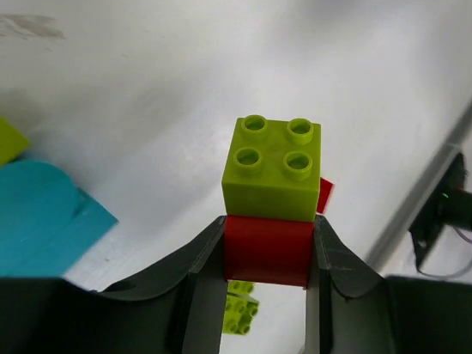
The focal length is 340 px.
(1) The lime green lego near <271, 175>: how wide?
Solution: 0.032 metres
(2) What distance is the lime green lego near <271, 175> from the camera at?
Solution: 0.115 metres
